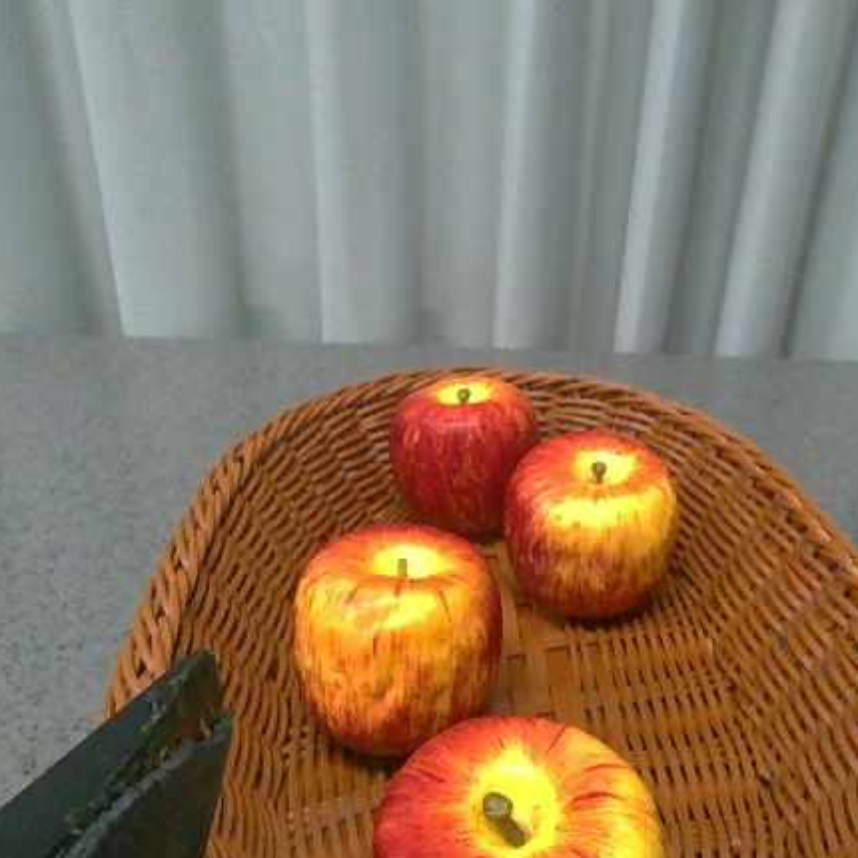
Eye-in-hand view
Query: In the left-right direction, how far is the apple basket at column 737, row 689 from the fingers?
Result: Right by 9.1 cm.
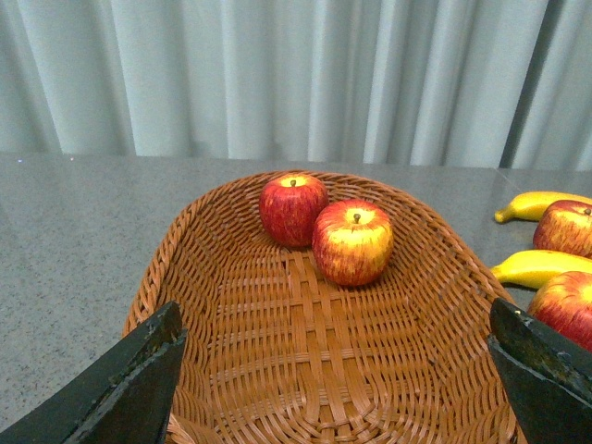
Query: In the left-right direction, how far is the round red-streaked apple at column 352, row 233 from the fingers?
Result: Right by 3.8 cm.
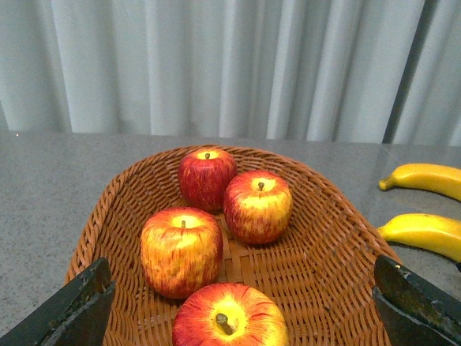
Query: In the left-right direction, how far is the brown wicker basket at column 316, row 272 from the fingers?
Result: Right by 9.3 cm.
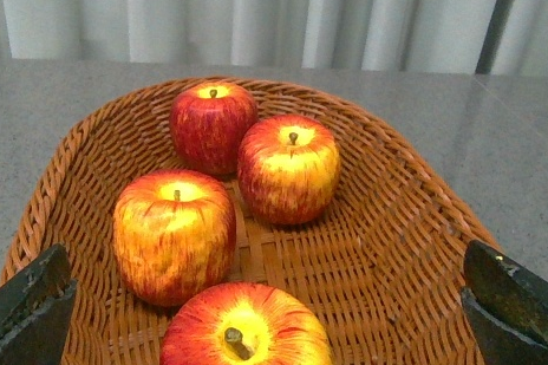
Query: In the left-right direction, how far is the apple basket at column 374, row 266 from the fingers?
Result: Right by 9.2 cm.
